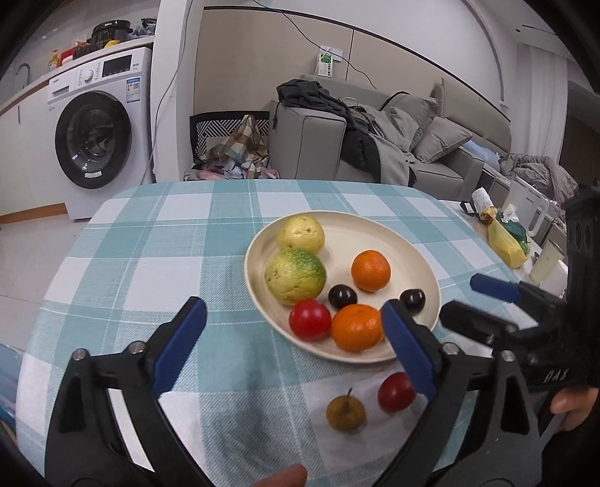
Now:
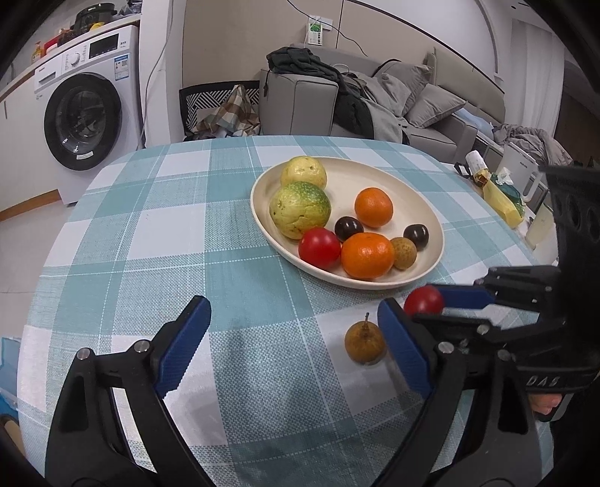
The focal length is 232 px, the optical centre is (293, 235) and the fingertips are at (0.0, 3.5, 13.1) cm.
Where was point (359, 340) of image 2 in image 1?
[339, 414]
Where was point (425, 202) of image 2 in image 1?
[425, 260]
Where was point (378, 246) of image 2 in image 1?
[369, 322]
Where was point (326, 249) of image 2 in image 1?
[316, 323]
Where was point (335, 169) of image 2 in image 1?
[335, 224]
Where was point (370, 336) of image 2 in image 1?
[350, 412]
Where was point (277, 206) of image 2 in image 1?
[272, 274]
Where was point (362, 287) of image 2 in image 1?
[349, 361]
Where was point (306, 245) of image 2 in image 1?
[296, 318]
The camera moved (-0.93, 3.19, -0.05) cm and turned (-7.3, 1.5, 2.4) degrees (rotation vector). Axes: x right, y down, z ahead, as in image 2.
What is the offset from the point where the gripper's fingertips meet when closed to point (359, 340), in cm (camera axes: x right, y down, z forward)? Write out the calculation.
Match in image 1: (339, 414)
Lens distortion: too large to triangulate
Estimated depth ≈ 12.1 cm
Right of the camera ≈ 3.8 cm
Down from the camera ≈ 6.1 cm
From the fingertips = (right, down, depth) - fingertips = (3.8, 6.1, 12.1) - (0.0, 3.5, 13.1) = (3.8, 2.6, -1.0) cm
Between the fingers? no
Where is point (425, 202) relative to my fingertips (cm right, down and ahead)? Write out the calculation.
Match in image 1: (425, 260)
Lens distortion: too large to triangulate
Estimated depth ≈ 23.3 cm
Right of the camera ≈ 15.2 cm
Down from the camera ≈ -3.8 cm
From the fingertips = (right, down, depth) - fingertips = (15.2, -3.8, 23.3) - (0.0, 3.5, 13.1) = (15.2, -7.3, 10.2) cm
Between the fingers? no
